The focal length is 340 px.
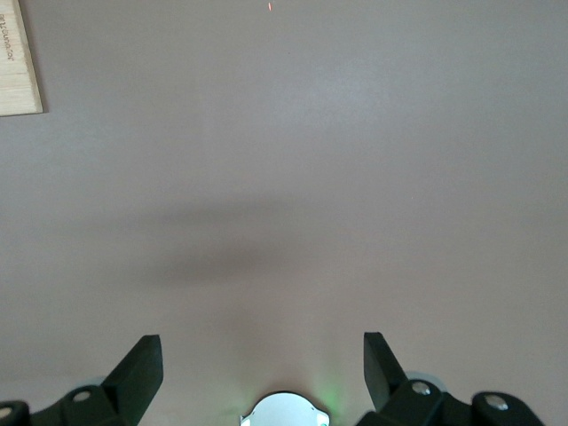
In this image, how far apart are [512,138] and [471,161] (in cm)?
8.0

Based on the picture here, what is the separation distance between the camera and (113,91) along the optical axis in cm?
59.1

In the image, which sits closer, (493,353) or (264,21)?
(264,21)

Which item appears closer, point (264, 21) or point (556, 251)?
point (264, 21)

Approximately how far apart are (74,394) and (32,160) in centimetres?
66.8

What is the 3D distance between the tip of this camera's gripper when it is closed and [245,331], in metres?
0.56

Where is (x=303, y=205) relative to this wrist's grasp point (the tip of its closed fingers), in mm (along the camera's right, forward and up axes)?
(42, 466, 76)

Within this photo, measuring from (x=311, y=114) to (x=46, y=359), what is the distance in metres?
0.73

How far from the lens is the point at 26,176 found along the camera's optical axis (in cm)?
62.4

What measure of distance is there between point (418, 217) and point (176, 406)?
633 mm

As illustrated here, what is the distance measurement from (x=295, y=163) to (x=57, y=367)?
0.65 m

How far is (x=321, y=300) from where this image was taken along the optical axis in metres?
0.67

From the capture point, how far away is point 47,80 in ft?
1.93

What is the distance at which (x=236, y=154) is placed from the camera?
2.007 feet

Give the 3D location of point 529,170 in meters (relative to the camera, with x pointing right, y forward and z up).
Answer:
(0.437, 0.611, 0.078)

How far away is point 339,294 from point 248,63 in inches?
17.78

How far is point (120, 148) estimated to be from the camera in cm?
61.1

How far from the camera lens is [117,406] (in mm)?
113

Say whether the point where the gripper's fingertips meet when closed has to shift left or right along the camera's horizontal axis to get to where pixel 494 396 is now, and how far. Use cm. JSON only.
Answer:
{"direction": "right", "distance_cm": 7.0}

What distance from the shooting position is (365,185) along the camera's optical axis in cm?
62.0

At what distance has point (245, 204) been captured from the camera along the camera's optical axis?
63.1 cm

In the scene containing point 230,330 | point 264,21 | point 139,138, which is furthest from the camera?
point 230,330

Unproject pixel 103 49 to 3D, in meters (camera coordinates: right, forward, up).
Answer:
(-0.310, 0.577, 0.280)

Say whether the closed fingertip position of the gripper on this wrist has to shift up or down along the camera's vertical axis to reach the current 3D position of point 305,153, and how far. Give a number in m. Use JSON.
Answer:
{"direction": "up", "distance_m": 0.167}

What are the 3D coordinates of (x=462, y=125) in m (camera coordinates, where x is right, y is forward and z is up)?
(0.308, 0.596, 0.155)

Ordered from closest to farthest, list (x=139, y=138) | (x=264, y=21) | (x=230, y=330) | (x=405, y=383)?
(x=405, y=383), (x=264, y=21), (x=139, y=138), (x=230, y=330)

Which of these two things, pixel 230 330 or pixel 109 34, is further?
pixel 230 330
